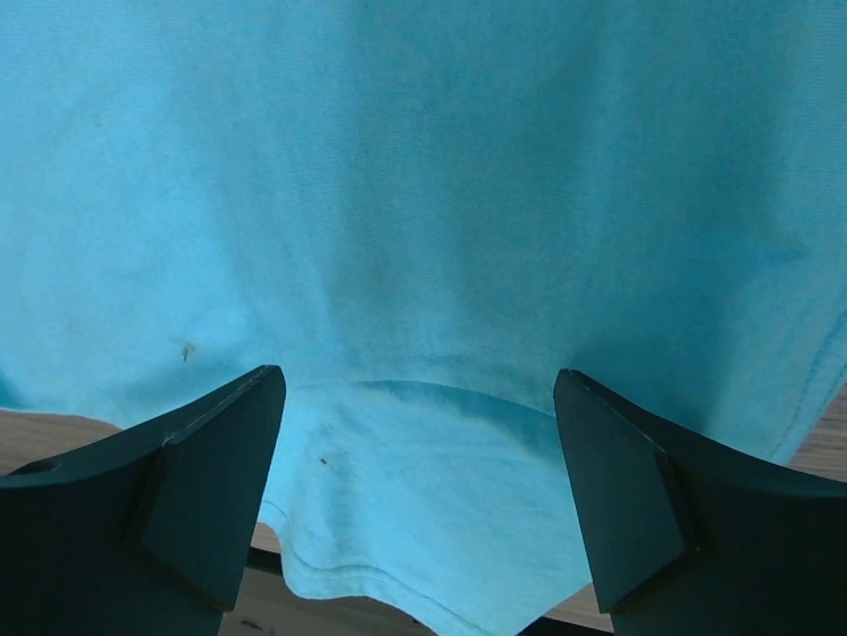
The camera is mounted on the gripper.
In which direction and by how much should the end effector translate sideways to align with the fabric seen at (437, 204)?

0.2 inches right, roughly.

How far does the hand need to go straight ahead to be even with the fabric?

1.3 inches in the pointing direction.

